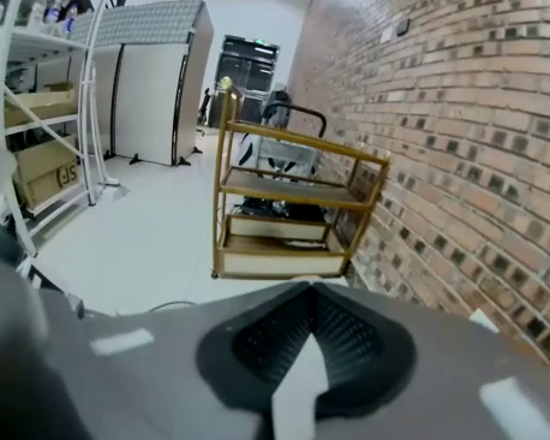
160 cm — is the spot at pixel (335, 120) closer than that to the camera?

yep

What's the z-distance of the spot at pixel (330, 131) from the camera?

About 131.2 cm.

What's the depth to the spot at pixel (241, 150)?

Looks like 143.2 cm.

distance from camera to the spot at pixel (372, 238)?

The camera is 77.7 cm from the spot at pixel (372, 238).

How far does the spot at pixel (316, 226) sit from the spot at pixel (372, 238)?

Somewhere around 37.9 cm.

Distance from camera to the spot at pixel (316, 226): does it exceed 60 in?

nope

